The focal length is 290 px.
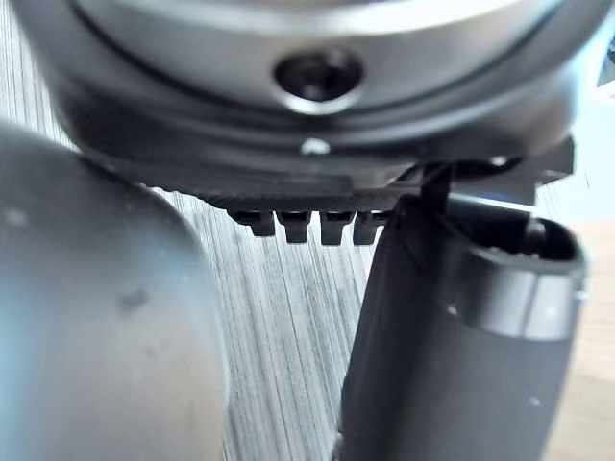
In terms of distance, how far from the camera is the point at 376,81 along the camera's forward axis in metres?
0.04

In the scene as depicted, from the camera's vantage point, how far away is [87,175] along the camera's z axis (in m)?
0.07

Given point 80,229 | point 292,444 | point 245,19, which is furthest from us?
point 292,444

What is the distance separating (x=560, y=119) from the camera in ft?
0.15

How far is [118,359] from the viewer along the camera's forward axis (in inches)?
2.36

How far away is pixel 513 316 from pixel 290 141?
0.05m

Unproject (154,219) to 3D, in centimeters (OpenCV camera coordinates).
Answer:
(-4.6, -0.8, 8.0)

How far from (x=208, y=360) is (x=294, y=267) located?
1.941ft

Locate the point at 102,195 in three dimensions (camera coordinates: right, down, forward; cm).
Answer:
(-5.2, -1.2, 6.8)

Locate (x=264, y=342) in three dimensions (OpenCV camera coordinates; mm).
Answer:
(-120, 207, 621)

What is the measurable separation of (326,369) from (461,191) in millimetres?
703

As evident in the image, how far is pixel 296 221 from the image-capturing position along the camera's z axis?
116 mm

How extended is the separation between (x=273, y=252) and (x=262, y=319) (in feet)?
0.49

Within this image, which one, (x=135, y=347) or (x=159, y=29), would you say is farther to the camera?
(x=135, y=347)

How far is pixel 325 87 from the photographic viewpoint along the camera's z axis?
4.3 cm

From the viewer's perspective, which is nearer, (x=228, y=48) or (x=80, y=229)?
(x=228, y=48)

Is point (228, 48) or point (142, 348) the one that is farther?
point (142, 348)

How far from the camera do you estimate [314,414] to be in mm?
659

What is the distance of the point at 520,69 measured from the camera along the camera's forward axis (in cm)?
3.9

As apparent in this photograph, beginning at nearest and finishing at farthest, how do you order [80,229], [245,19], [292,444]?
[245,19], [80,229], [292,444]

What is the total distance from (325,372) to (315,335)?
0.09 m

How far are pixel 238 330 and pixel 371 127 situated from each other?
61.2 centimetres

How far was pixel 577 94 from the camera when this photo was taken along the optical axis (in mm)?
43
